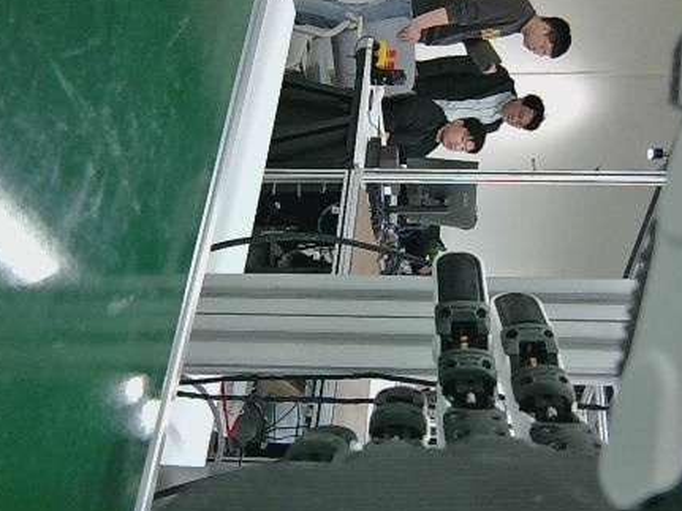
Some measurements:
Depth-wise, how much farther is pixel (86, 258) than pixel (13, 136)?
1.5 inches.
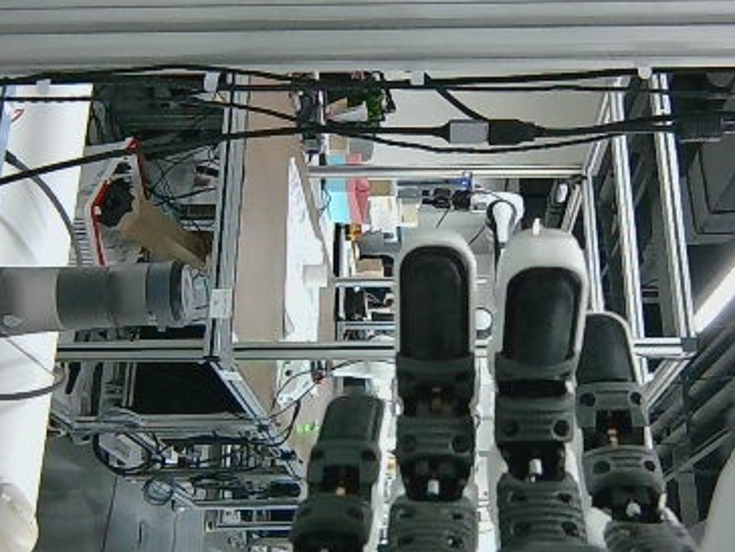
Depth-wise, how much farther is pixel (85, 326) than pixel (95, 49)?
18.8 inches.
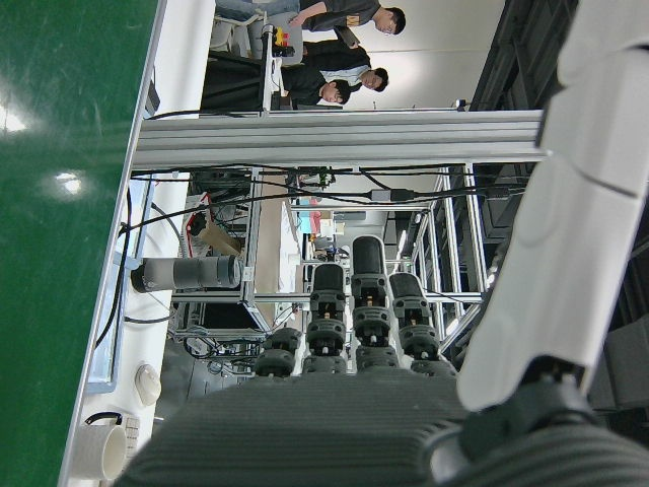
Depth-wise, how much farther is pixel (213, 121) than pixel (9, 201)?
12.9 inches.
